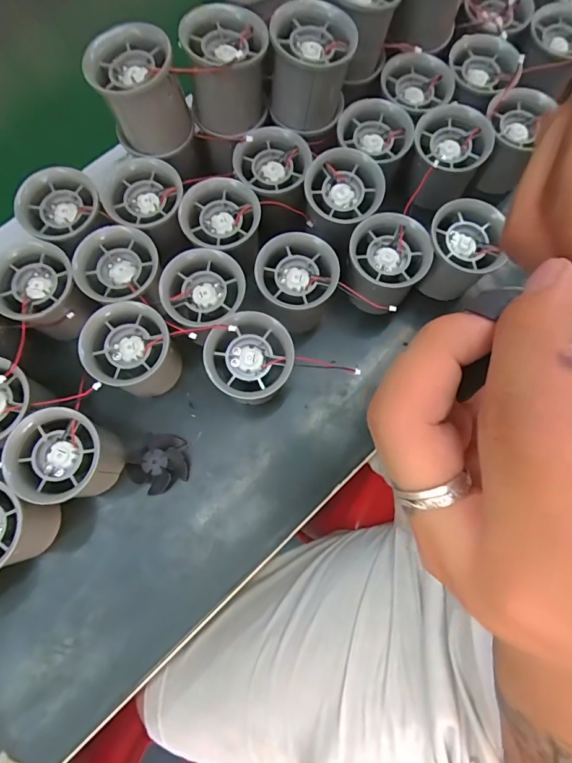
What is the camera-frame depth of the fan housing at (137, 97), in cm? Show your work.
Edge pixels: (111, 28), (173, 152)
Real size across the view: about 9.4 cm
Size in pixels = sqrt((173 - 111)^2 + (152 - 28)^2) = 139 px
Focal length: about 420 px
Depth = focal length * real size / size in pixels = 420 * 9.4 / 139 = 28.4 cm
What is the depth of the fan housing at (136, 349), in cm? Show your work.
Edge pixels: (78, 354), (179, 354)
Real size across the view: about 7.0 cm
Size in pixels = 179 - 78 = 101 px
Depth = focal length * real size / size in pixels = 420 * 7.0 / 101 = 29.1 cm
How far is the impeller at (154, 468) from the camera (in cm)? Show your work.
Edge pixels: (125, 466), (190, 466)
Real size across the view: about 4.6 cm
Size in pixels = 190 - 125 = 65 px
Depth = focal length * real size / size in pixels = 420 * 4.6 / 65 = 29.7 cm
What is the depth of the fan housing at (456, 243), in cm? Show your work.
Edge pixels: (459, 198), (459, 297)
Real size across the view: about 7.3 cm
Size in pixels = 297 - 198 = 99 px
Depth = focal length * real size / size in pixels = 420 * 7.3 / 99 = 31.0 cm
